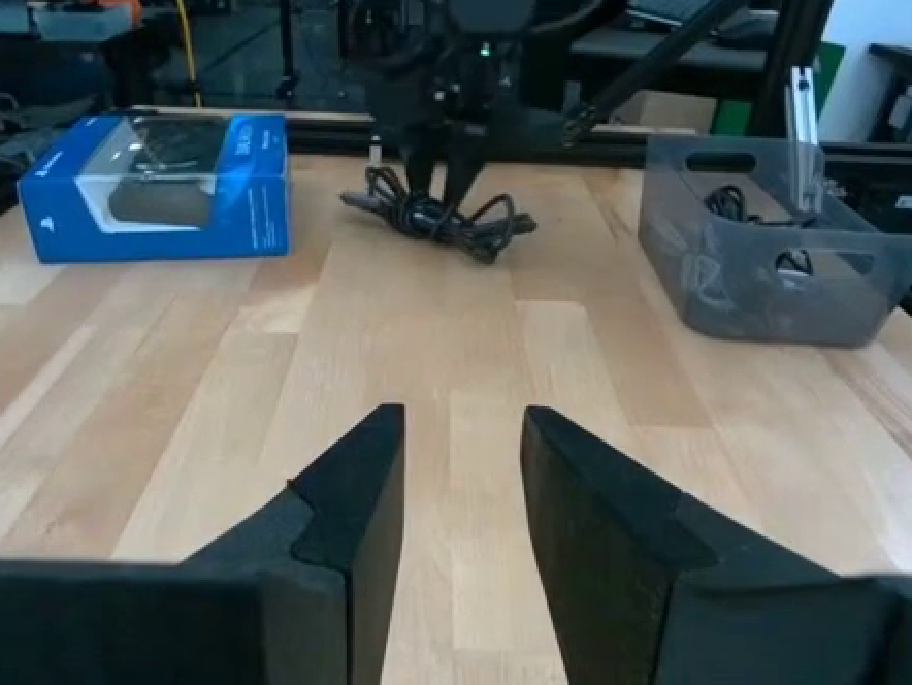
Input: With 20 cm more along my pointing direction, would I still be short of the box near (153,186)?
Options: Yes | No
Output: Yes
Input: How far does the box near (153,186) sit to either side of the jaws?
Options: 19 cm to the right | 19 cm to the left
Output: 19 cm to the left
